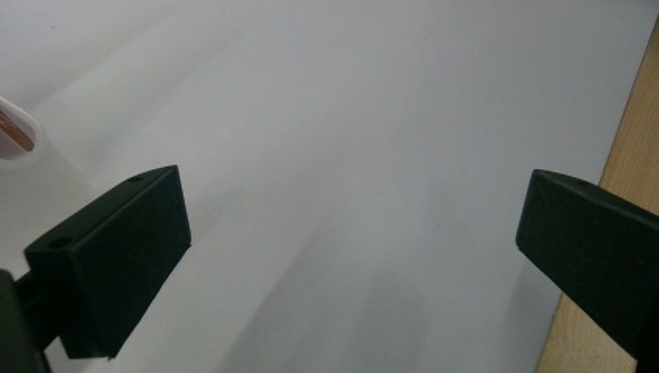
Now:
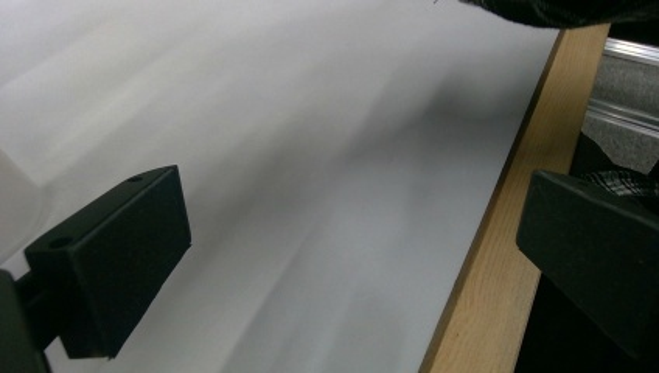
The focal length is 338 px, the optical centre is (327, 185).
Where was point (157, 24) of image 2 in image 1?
[207, 22]
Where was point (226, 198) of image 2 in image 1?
[287, 211]
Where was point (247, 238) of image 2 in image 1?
[313, 257]
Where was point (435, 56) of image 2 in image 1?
[508, 54]
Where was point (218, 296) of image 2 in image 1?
[285, 321]
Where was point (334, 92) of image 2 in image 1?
[398, 95]
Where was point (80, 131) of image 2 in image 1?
[135, 136]
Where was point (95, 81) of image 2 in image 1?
[148, 83]
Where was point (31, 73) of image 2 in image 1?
[88, 76]
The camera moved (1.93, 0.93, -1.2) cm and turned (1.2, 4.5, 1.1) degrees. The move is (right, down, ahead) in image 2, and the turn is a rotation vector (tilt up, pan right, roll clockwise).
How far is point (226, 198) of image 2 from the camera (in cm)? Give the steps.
In image 1: (287, 211)
Lens distortion: small
Without the rotation = (287, 211) rotated by (-1.2, -4.5, -1.1) degrees = (260, 220)
Parallax in x = 260 - 226 = 34 px
Pixels from centre = 260 - 327 = -67 px
Depth = (focal length * move right - pixels from centre * move ahead) / parallax = (338 * 1.93 - (-67) * (-1.2)) / 34 = (652.34 - 80.4) / 34 = 571.94 / 34 = 16.8 cm
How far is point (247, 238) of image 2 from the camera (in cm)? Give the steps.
In image 1: (313, 257)
Lens distortion: small
Without the rotation = (313, 257) rotated by (-1.2, -4.5, -1.1) degrees = (288, 265)
Parallax in x = 288 - 247 = 41 px
Pixels from centre = 288 - 327 = -39 px
Depth = (focal length * move right - pixels from centre * move ahead) / parallax = (338 * 1.93 - (-39) * (-1.2)) / 41 = (652.34 - 46.8) / 41 = 605.54 / 41 = 14.8 cm
